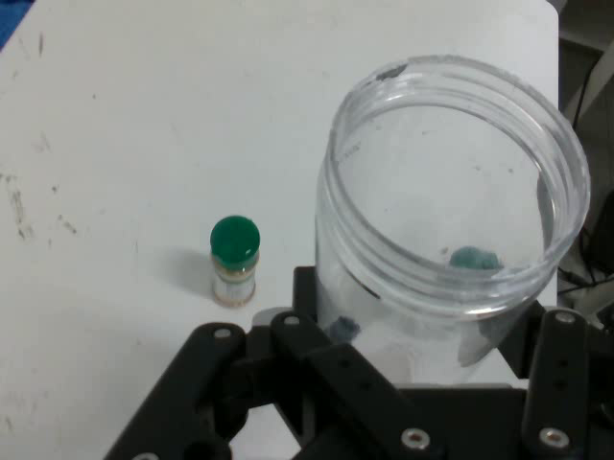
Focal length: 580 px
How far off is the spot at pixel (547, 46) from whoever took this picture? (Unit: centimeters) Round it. It's roughly 70 centimeters from the lens.
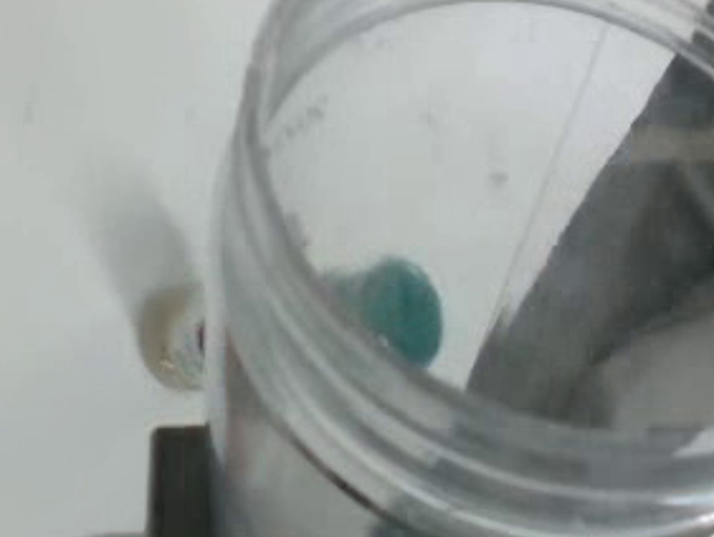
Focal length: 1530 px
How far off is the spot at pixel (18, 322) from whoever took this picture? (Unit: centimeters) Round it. It's roughly 48 centimeters from the lens.
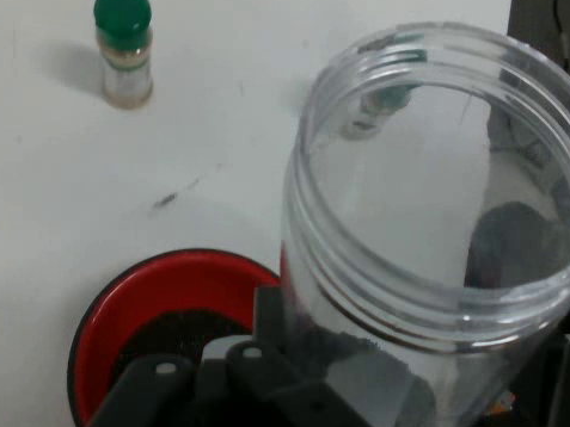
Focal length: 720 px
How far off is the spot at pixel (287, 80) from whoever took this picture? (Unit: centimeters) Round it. It's roughly 59 centimeters from the lens.
